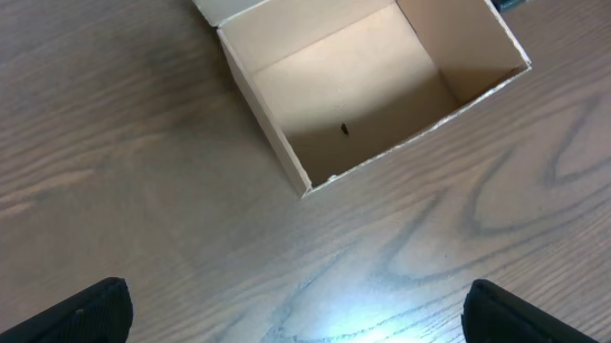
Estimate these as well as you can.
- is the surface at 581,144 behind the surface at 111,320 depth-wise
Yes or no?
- yes
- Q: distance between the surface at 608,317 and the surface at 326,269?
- approx. 269 mm
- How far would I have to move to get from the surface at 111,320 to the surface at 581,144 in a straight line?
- approx. 437 mm
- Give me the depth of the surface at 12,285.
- approx. 318 mm
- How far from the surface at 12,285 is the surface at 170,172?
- approx. 173 mm
